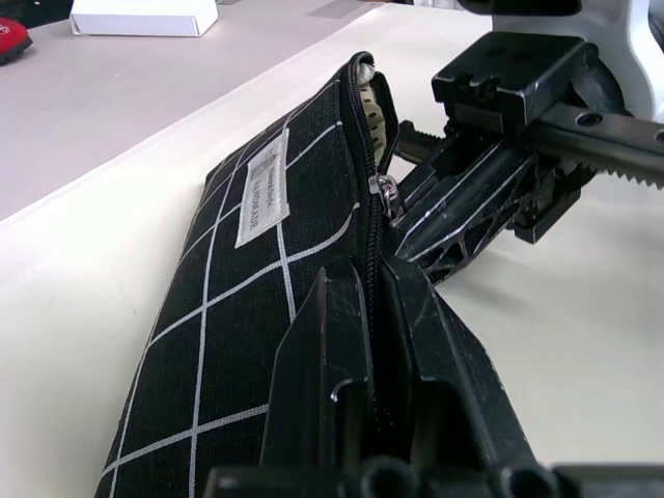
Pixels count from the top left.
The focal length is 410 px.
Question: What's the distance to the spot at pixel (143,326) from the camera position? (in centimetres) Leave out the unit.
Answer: 18.7

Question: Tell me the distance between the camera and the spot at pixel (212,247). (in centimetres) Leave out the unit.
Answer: 16.3

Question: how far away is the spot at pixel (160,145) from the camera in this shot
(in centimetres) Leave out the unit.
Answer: 30.9

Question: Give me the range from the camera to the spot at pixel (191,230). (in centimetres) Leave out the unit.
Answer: 20.0

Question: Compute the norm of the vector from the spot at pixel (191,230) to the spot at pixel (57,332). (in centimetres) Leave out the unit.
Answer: 7.5

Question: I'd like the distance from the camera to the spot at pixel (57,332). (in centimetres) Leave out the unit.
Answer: 18.4

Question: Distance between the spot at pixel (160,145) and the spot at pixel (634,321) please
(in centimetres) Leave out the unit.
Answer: 31.6

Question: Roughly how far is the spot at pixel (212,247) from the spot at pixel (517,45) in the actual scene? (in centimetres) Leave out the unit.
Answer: 12.9

